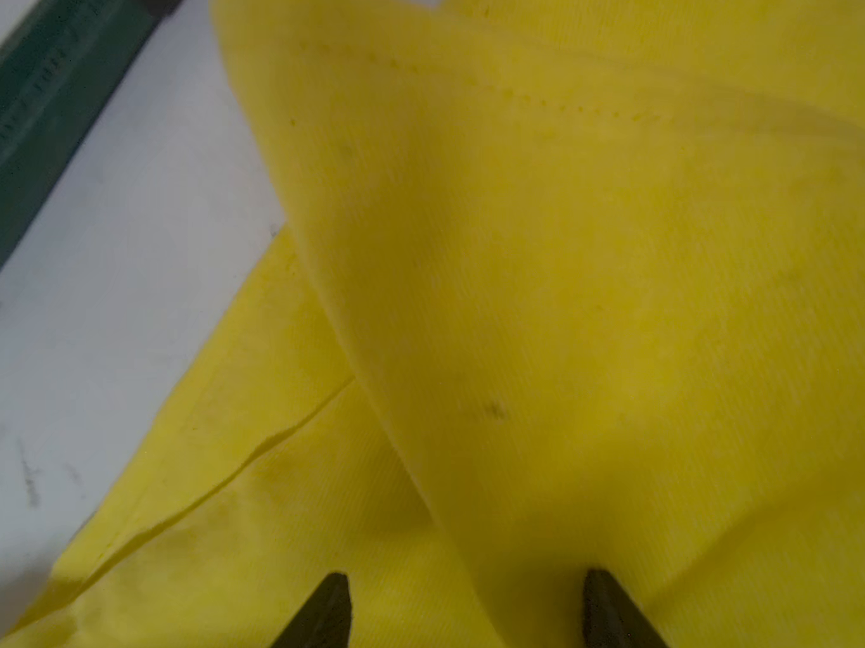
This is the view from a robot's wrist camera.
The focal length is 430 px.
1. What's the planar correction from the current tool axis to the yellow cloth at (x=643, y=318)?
0.041 m to the right, then 0.052 m up
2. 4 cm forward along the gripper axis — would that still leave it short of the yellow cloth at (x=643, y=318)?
no
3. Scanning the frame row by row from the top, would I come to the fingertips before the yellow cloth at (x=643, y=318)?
no
